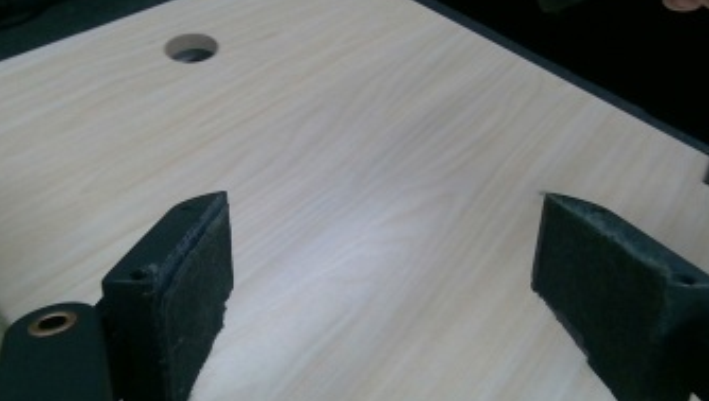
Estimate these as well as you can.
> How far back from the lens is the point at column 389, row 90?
424 mm.
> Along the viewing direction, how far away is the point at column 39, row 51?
403 mm.
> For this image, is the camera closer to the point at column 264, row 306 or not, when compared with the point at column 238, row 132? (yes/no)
Yes.
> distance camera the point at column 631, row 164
397 mm.
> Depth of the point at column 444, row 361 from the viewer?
272 mm.
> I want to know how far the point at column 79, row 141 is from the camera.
344 mm.
